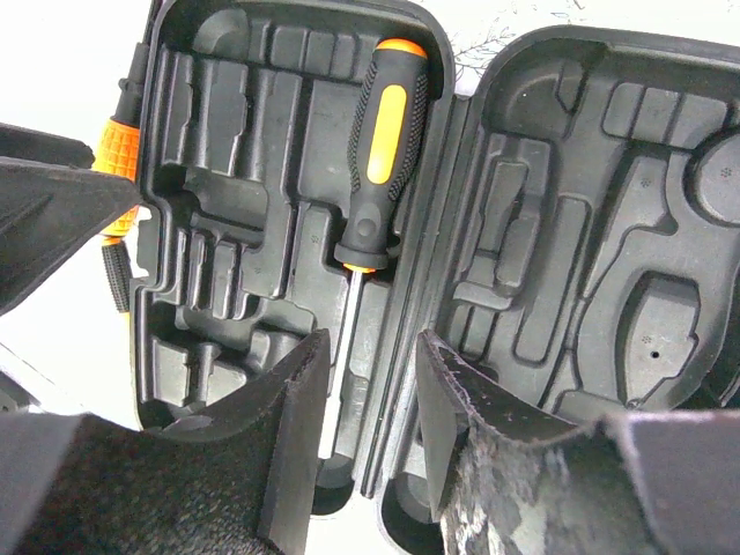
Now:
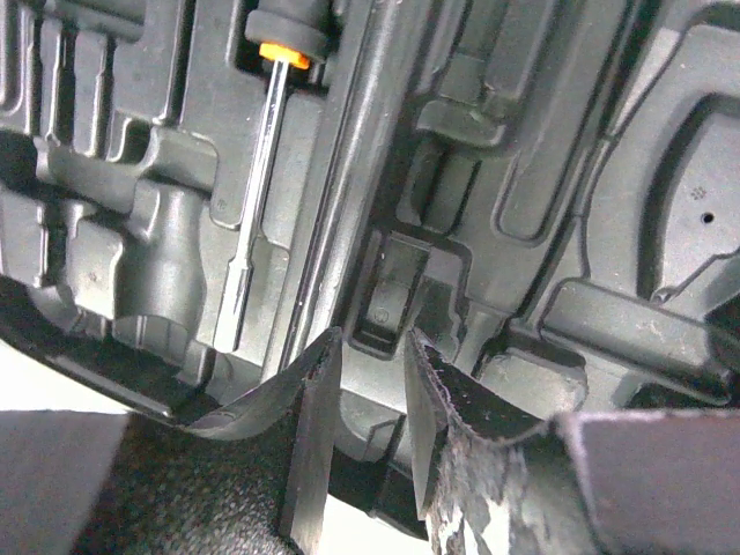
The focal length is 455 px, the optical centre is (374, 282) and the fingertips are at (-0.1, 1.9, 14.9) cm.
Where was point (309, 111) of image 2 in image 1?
[379, 292]
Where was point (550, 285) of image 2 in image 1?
[556, 394]
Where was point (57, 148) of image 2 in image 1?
[198, 314]
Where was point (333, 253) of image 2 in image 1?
[403, 383]
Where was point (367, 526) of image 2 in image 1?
out of view
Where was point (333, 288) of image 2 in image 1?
[404, 409]
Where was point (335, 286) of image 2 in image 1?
[405, 407]
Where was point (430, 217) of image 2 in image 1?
[466, 349]
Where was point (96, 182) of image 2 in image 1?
[225, 334]
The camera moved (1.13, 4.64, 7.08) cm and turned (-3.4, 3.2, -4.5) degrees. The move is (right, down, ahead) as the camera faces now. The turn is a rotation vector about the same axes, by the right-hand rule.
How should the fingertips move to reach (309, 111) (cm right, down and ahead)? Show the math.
Same point in image 1: (379, 292)
Lens distortion: small
Without the rotation = (379, 292) rotated by (3.4, -3.2, 4.5) degrees = (354, 264)
Parallax in y = 264 - 111 = 153 px
Pixels from centre = 264 - 282 = -18 px
Depth = (focal length · move down - pixels from centre · move ahead) / parallax = (455 · 4.64 - (-18) · 7.08) / 153 = (2111.2 - (-127.44)) / 153 = 2238.64 / 153 = 14.6 cm
Right of the camera = (x - centre x) · depth / focal length = (309 - 374) · 14.6 / 455 = -2.1 cm
Down from the camera = (y - centre y) · depth / focal length = (111 - 282) · 14.6 / 455 = -5.5 cm
From the fingertips = (right, down, depth) - fingertips = (-2.1, -5.5, 14.6) - (-0.1, 1.9, 14.9) = (-2.0, -7.4, -0.3) cm
Is that point where the fingertips would close? no
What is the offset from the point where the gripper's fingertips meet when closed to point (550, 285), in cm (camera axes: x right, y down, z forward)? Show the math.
Same point in image 1: (556, 394)
Lens distortion: small
Without the rotation = (556, 394) rotated by (3.4, -3.2, 4.5) degrees = (517, 376)
Parallax in y = 376 - 285 = 91 px
Pixels from centre = 376 - 282 = 94 px
Depth = (focal length · move down - pixels from centre · move ahead) / parallax = (455 · 4.64 - 94 · 7.08) / 91 = (2111.2 - 665.52) / 91 = 1445.68 / 91 = 15.9 cm
Right of the camera = (x - centre x) · depth / focal length = (550 - 374) · 15.9 / 455 = 6.2 cm
Down from the camera = (y - centre y) · depth / focal length = (285 - 282) · 15.9 / 455 = 0.1 cm
From the fingertips = (right, down, depth) - fingertips = (6.2, 0.1, 15.9) - (-0.1, 1.9, 14.9) = (6.3, -1.8, 1.0) cm
Is that point where the fingertips would close? no
